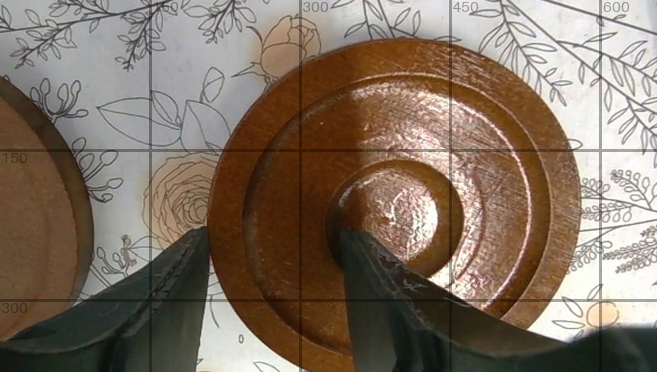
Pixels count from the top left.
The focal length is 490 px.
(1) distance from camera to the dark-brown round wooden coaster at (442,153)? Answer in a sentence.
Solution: Looking through the camera, the dark-brown round wooden coaster at (442,153) is about 14.0 centimetres away.
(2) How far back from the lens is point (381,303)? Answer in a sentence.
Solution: Point (381,303) sits 9.7 centimetres from the camera.
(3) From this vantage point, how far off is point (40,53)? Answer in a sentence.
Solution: Point (40,53) sits 13.5 centimetres from the camera.
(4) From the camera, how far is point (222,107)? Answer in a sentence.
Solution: The camera depth at point (222,107) is 14.3 centimetres.
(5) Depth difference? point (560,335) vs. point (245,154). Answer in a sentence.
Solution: The distance from the camera to point (560,335) minus the distance to point (245,154) comes out to 3.6 centimetres.
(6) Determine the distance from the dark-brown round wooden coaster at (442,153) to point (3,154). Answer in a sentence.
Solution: distance from the dark-brown round wooden coaster at (442,153) to point (3,154) is roughly 12.7 centimetres
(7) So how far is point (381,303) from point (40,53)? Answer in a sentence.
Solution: The direct distance between point (381,303) and point (40,53) works out to 12.0 centimetres.
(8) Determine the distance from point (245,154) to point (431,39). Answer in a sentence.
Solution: The segment joining point (245,154) and point (431,39) has a length of 6.2 centimetres.
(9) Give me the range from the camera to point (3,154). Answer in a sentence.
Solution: Point (3,154) sits 13.4 centimetres from the camera.
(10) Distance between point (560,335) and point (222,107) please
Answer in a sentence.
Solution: Taking depth into account, point (560,335) and point (222,107) are 13.6 centimetres apart.
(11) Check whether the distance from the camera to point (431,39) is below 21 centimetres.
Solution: Yes.
